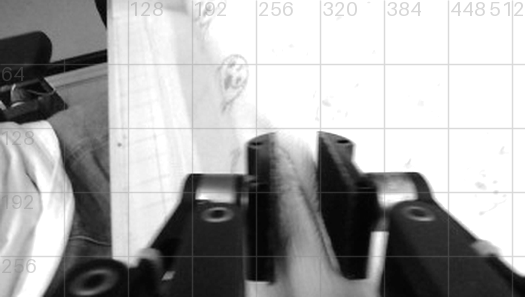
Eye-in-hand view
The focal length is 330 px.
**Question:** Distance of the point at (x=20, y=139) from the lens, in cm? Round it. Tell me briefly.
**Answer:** Estimated at 34 centimeters.

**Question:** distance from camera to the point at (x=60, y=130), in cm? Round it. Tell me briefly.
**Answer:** Around 38 centimeters.

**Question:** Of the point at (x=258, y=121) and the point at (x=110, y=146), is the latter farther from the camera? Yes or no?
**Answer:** Yes.

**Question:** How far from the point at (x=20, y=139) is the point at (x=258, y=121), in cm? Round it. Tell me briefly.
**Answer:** 31 centimeters or so.

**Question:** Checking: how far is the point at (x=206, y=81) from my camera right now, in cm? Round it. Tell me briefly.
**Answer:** 27 centimeters from the camera.

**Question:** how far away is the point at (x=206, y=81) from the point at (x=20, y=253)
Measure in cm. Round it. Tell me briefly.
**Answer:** Estimated: 20 centimeters.

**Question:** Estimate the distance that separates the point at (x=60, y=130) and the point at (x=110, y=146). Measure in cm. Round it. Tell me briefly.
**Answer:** 18 centimeters or so.

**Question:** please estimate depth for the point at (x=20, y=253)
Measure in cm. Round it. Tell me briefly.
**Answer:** About 26 centimeters from the camera.

